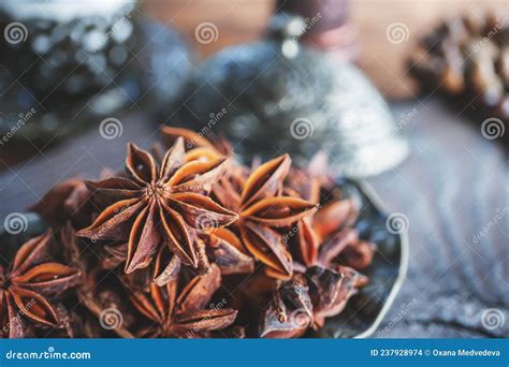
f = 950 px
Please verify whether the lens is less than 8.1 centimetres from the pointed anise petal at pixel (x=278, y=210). No
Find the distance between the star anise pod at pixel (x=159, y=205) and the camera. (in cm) 18.1 centimetres
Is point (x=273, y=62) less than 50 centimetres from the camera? Yes
